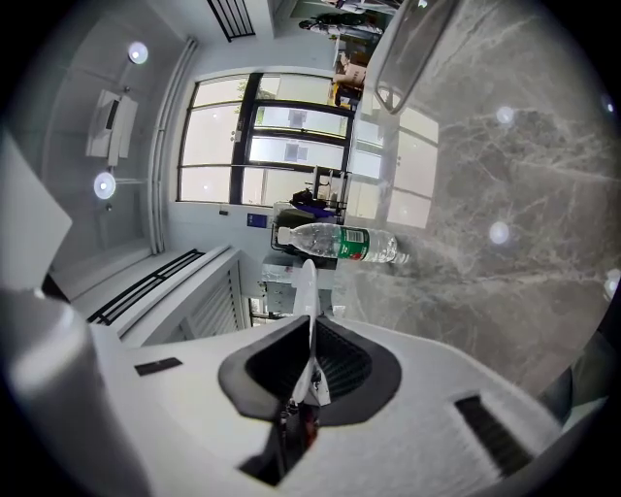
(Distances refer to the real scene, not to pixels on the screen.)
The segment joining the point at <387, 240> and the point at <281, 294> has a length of 349 centimeters.
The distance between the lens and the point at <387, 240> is 27 centimeters.
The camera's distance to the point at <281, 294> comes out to 342 centimeters.
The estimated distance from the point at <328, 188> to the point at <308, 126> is 161 centimeters.
